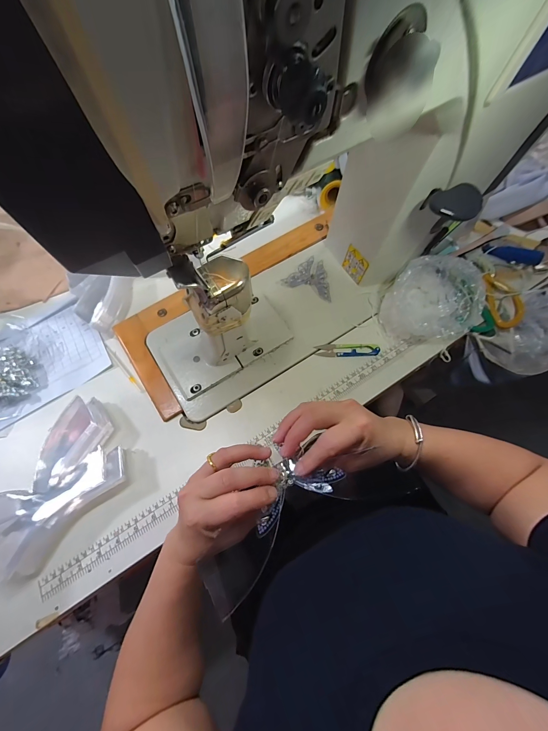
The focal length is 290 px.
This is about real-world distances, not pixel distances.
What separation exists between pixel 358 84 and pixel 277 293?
34.2 centimetres

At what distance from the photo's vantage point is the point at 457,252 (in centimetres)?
53.4

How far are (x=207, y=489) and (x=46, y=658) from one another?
117.9 centimetres

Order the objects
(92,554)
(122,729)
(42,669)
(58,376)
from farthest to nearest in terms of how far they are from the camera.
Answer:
(42,669)
(58,376)
(92,554)
(122,729)

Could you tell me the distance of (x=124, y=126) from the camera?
12.7 centimetres

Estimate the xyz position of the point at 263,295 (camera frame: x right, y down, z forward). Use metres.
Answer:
(-0.018, -0.121, 0.503)

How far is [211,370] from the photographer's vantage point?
45.8 centimetres

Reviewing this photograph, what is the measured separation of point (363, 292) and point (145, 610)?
52.3 cm

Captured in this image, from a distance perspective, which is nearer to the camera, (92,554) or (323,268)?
(92,554)

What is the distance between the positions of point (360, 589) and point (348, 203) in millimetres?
475

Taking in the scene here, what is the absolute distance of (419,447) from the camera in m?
0.311

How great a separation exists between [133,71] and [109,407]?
44.0cm

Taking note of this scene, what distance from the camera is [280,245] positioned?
0.542m

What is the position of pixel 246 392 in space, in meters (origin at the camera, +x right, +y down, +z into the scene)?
(-0.044, 0.043, 0.459)

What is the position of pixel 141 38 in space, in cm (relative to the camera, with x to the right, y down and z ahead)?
(-5.0, -12.4, 11.0)

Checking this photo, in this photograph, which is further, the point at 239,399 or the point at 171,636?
the point at 239,399

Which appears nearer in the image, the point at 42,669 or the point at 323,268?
the point at 323,268

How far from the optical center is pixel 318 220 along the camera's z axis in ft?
1.876

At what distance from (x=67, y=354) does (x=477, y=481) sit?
0.621 m

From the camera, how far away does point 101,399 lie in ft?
1.527

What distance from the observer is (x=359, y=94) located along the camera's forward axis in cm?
17.7

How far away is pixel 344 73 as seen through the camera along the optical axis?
160mm

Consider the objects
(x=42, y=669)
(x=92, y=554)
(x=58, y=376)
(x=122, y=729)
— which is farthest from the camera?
(x=42, y=669)
